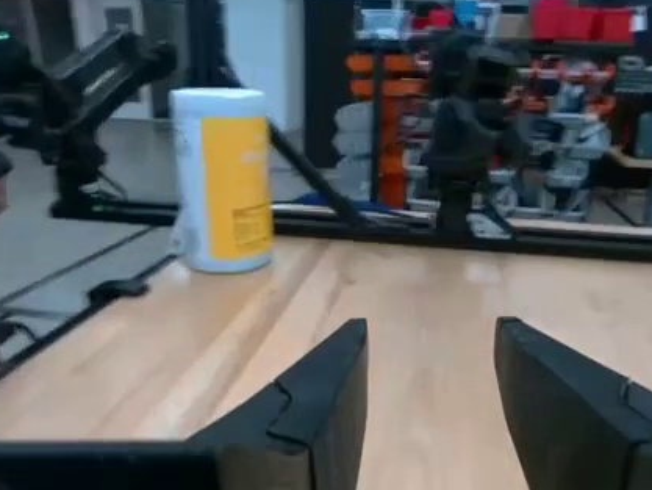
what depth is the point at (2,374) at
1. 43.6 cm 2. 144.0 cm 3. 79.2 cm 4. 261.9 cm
1.
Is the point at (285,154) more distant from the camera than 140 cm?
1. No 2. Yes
1.
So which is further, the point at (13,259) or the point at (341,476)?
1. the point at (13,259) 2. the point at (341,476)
1.
